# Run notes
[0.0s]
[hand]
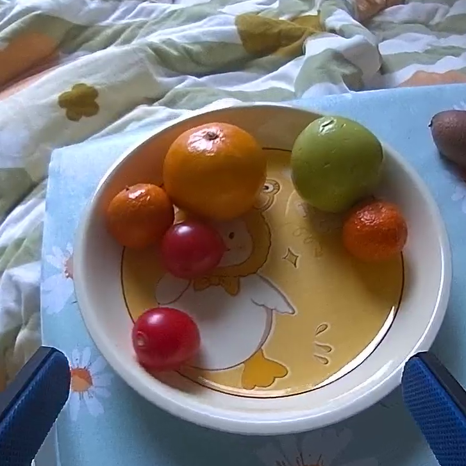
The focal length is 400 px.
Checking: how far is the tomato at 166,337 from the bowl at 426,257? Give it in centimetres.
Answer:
roughly 13.9 cm
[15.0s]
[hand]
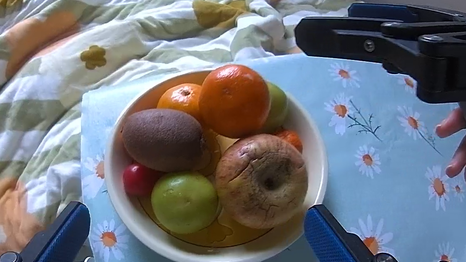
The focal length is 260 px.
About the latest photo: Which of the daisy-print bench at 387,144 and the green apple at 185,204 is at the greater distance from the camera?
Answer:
the daisy-print bench
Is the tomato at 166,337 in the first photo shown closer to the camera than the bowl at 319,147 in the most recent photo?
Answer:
yes
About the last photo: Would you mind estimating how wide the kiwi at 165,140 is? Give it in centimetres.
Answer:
roughly 6.3 cm
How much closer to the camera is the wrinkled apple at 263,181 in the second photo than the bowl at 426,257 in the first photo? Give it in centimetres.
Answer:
2.6 cm
